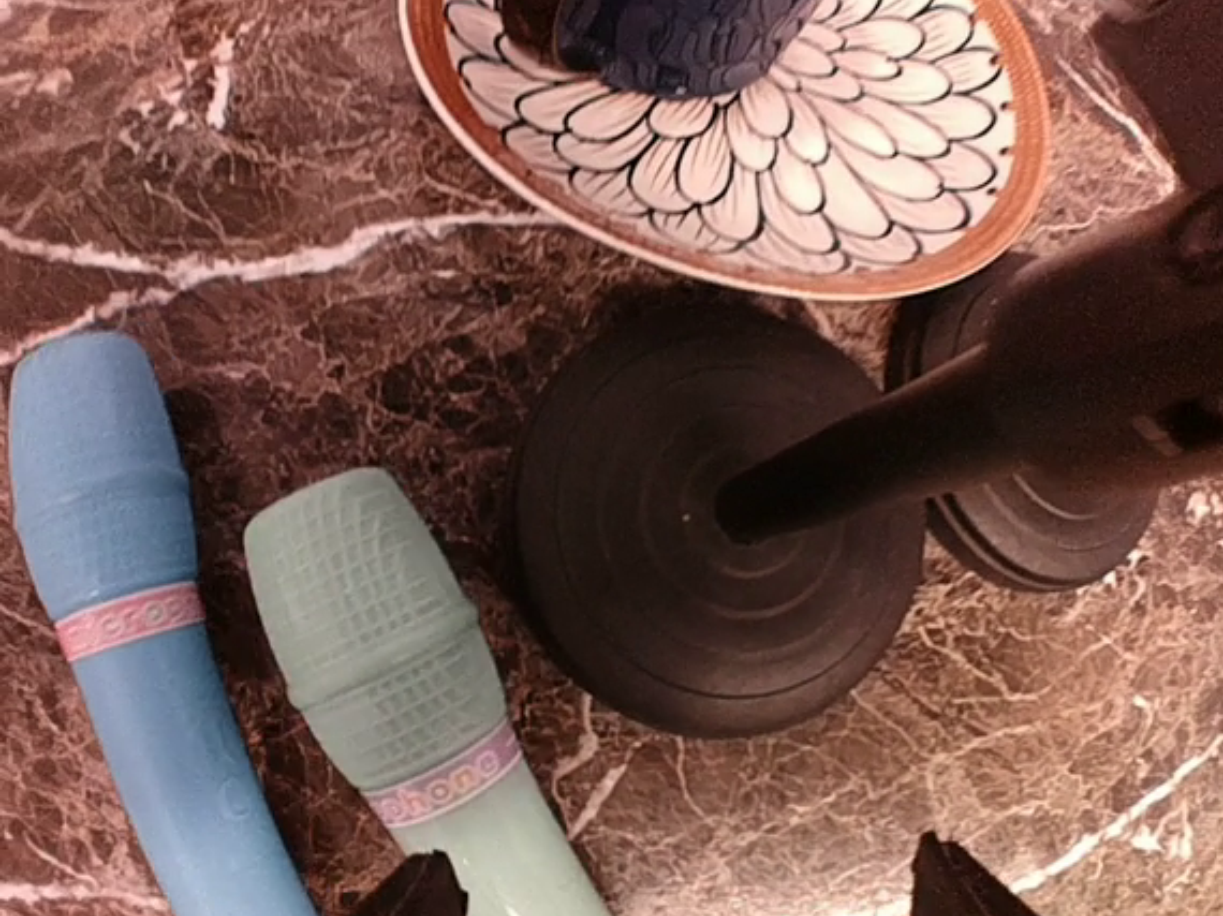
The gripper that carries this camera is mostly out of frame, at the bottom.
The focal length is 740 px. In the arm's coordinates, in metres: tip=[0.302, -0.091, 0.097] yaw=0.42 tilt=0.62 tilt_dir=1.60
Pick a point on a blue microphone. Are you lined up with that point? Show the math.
Blue microphone: at (101, 488)
Going straight down, the gripper lands at: (592, 767)
Offset right in the image ≈ -0.112 m
Offset up in the image ≈ 0.063 m
Image right, in the arm's axes = (cos(yaw), sin(yaw)) = (cos(0.42), sin(0.42)) = (0.913, 0.408)
Image up, in the arm's axes = (-sin(yaw), cos(yaw)) = (-0.408, 0.913)
Move = offset right * image right + offset up * image up = -0.112 * (0.913, 0.408) + 0.063 * (-0.408, 0.913) = (-0.128, 0.012) m
Target = tip + move = (0.302, -0.091) + (-0.128, 0.012) = (0.174, -0.079) m
Distance to move = sqrt((-0.128)^2 + 0.012^2) = 0.129 m
Lined up (within 0.02 m)? 0.129 >= 0.02, so no
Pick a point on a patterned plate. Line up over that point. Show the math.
Patterned plate: at (880, 166)
Going straight down, the gripper lands at: (592, 767)
Offset right in the image ≈ 0.090 m
Offset up in the image ≈ 0.174 m
Image right, in the arm's axes = (cos(yaw), sin(yaw)) = (cos(0.42), sin(0.42)) = (0.913, 0.408)
Image up, in the arm's axes = (-sin(yaw), cos(yaw)) = (-0.408, 0.913)
Move = offset right * image right + offset up * image up = 0.090 * (0.913, 0.408) + 0.174 * (-0.408, 0.913) = (0.011, 0.196) m
Target = tip + move = (0.302, -0.091) + (0.011, 0.196) = (0.313, 0.105) m
Distance to move = sqrt(0.011^2 + 0.196^2) = 0.196 m
Already lined up (within 0.02 m)? 0.196 >= 0.02, so no
